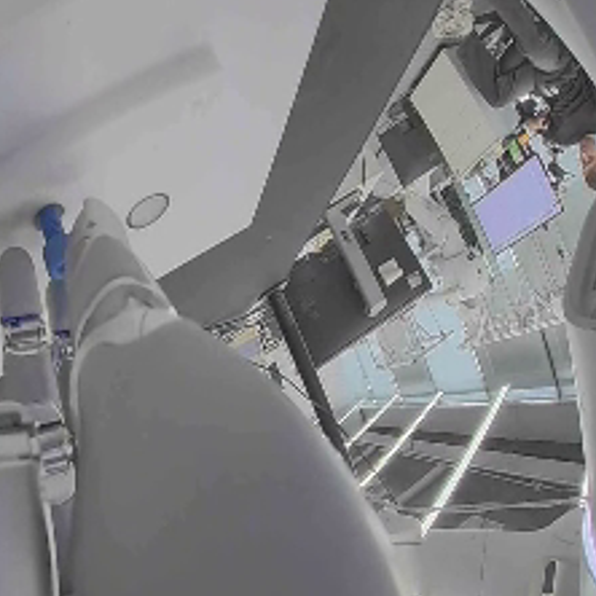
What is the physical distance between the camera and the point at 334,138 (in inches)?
10.07

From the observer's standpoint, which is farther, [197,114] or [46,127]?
[197,114]

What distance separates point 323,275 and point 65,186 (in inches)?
54.71

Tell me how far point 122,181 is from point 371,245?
1.44m

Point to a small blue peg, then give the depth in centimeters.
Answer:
[46,229], 10.5 centimeters

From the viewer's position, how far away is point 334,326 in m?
1.43

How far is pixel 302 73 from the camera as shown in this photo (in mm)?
162

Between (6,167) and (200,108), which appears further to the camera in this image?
(200,108)

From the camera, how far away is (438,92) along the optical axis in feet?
7.09

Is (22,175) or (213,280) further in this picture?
(213,280)

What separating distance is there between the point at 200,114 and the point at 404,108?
2727 millimetres

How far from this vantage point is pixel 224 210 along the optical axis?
0.23 meters

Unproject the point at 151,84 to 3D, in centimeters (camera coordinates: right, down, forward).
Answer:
(-4.2, -5.6, 10.3)

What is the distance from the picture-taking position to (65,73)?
0.249 feet

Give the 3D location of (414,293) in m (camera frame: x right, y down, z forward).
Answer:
(0.457, -0.020, 1.435)

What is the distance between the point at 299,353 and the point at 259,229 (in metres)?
0.32

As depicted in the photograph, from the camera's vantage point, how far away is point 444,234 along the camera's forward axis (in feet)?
11.33

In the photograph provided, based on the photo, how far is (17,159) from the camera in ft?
0.27
